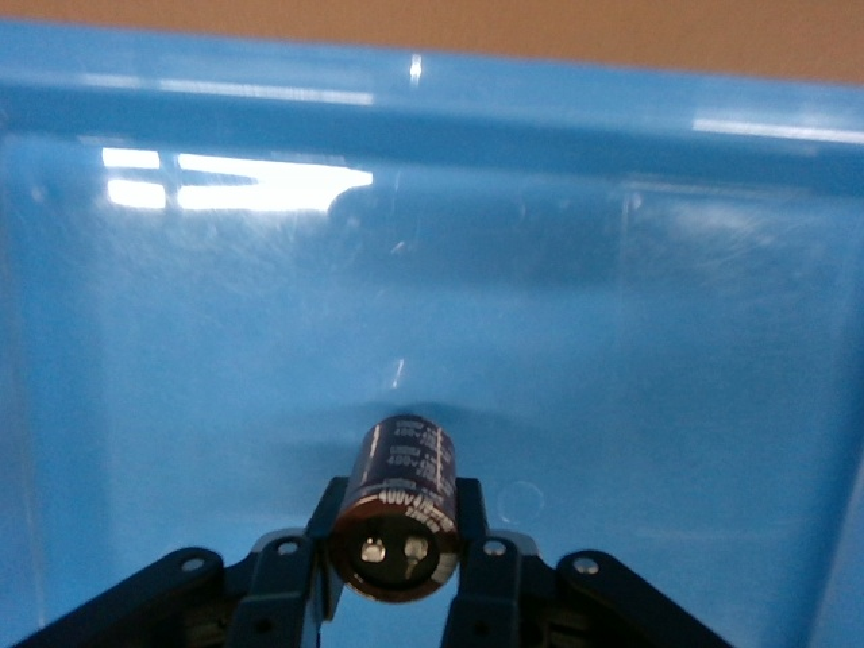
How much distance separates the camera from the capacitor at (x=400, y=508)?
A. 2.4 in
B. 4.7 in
B.
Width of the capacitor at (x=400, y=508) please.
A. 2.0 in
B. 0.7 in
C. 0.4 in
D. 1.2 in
D.
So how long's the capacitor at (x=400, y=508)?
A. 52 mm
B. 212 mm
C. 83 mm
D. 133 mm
A.
